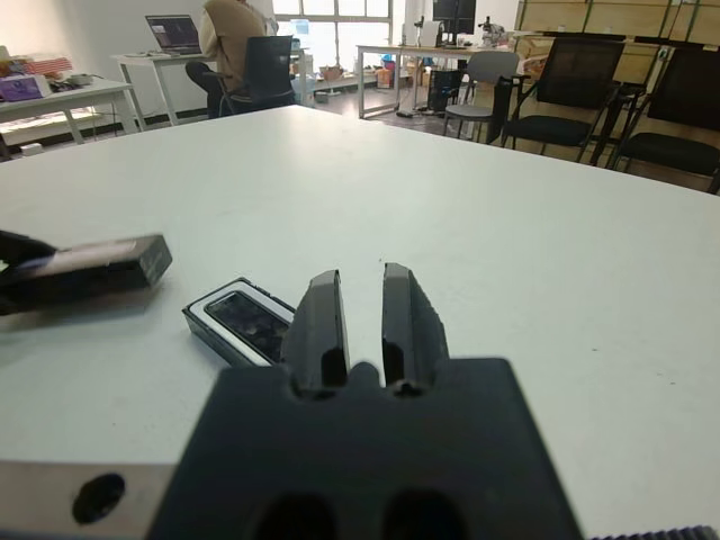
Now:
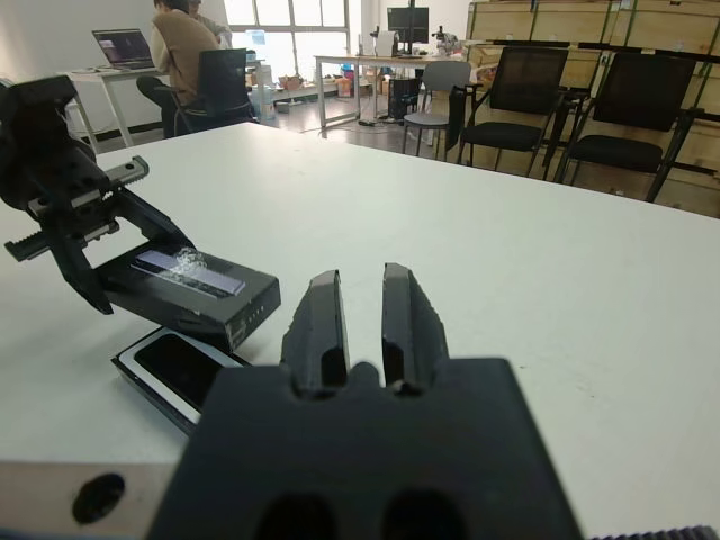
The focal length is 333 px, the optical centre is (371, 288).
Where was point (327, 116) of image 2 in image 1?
[366, 107]
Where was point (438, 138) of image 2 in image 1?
[478, 131]
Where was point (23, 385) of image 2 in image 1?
[93, 330]
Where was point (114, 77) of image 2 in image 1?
[164, 61]
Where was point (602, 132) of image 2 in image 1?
[656, 130]
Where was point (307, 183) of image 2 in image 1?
[357, 163]
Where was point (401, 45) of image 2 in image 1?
[445, 36]
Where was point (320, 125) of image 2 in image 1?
[357, 116]
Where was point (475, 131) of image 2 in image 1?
[519, 124]
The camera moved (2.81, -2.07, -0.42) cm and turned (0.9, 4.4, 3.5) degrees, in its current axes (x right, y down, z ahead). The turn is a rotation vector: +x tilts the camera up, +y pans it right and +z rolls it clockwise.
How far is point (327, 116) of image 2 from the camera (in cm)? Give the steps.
Same point in image 1: (366, 107)
Lens distortion: small
Without the rotation = (366, 107) rotated by (-0.9, -4.4, -3.5) degrees = (330, 114)
Shift in x = 330 - 327 = 3 px, too small to triangulate
Estimated depth: about 385.8 cm
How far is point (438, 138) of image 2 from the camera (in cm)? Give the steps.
Same point in image 1: (478, 131)
Lens distortion: small
Without the rotation = (478, 131) rotated by (-0.9, -4.4, -3.5) degrees = (440, 135)
Shift in y = 135 - 138 = -3 px, too small to triangulate
Estimated depth: about 271.1 cm
